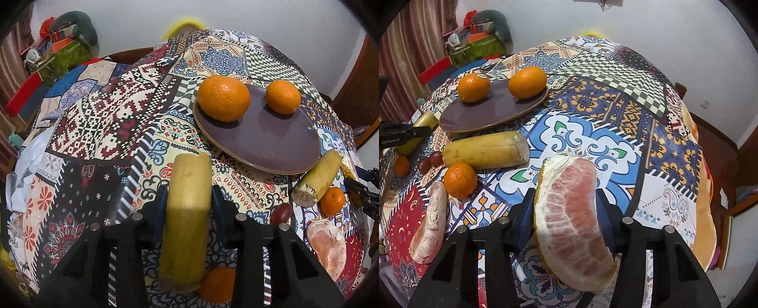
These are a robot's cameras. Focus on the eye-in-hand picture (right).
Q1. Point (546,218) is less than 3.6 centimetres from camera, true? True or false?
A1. false

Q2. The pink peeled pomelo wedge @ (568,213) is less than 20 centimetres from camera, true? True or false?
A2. true

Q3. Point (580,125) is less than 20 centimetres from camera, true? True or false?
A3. true

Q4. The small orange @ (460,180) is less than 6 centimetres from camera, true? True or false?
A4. false

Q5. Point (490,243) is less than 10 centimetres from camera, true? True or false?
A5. true

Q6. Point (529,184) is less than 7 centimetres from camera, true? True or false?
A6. false

